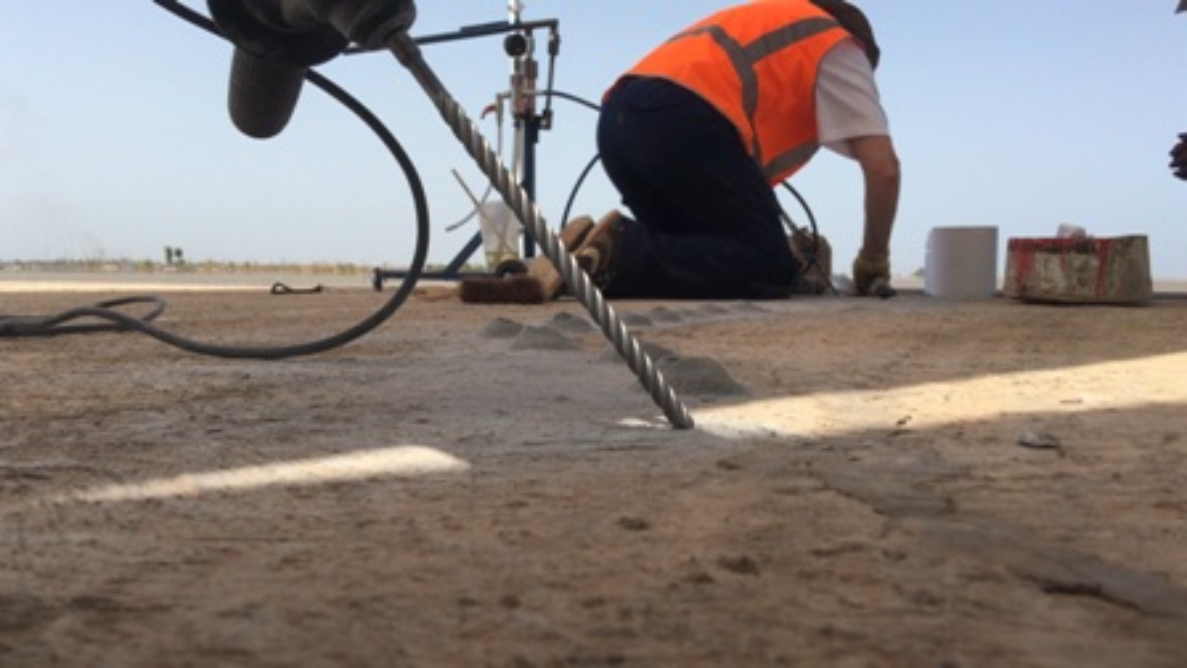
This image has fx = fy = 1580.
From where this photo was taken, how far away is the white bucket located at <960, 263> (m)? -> Somewhere near 4.354 m.
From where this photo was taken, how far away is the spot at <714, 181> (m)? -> Somewhere near 3.850 m.
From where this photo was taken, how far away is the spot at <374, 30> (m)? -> Somewhere near 2.158 m.
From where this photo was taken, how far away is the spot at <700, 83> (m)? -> Somewhere near 3.838 m.
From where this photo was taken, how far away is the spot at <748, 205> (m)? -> Somewhere near 3.864 m.
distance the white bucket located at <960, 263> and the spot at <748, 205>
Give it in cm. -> 81.0 cm or so.
